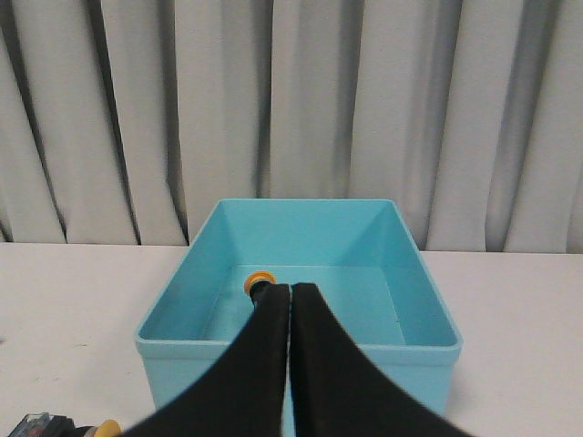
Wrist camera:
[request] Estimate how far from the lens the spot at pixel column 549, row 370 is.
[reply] ~454 mm
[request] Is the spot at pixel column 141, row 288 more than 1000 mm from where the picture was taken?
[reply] No
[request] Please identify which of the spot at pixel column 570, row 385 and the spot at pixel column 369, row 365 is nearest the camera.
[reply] The spot at pixel column 369, row 365
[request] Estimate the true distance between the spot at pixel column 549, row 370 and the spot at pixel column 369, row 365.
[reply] ~472 mm
